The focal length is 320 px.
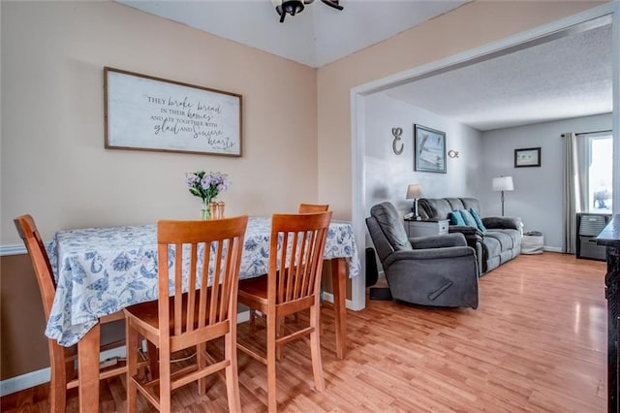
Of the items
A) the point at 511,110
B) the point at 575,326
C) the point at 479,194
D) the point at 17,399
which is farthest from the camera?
the point at 479,194

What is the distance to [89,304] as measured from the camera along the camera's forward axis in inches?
47.8

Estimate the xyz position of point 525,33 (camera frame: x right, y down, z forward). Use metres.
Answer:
(1.29, -1.03, 1.88)

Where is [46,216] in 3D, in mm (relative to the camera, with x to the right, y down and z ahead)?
(-1561, 60, 1870)

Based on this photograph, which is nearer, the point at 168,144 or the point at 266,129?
the point at 168,144

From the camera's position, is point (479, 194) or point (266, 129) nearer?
point (266, 129)

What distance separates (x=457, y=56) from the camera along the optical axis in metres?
2.18

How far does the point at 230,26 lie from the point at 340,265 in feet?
6.76

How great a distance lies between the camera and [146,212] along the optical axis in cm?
222

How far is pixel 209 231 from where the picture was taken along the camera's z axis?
119 centimetres

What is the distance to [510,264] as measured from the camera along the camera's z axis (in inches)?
187

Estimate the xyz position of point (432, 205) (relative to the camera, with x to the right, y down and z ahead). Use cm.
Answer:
(170, -2, 438)

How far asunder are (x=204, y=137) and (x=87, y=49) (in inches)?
34.3

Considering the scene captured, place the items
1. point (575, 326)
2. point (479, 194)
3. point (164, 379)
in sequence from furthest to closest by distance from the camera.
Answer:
point (479, 194)
point (575, 326)
point (164, 379)

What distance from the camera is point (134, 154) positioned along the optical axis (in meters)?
2.17

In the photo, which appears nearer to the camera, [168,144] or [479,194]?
[168,144]

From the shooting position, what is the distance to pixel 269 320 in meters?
1.56

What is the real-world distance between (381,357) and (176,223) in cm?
164

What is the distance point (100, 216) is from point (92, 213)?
5cm

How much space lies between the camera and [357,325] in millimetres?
2602

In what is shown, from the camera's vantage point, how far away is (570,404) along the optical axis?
159 centimetres

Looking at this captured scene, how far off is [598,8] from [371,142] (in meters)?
2.49

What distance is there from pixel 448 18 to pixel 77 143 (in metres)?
2.62
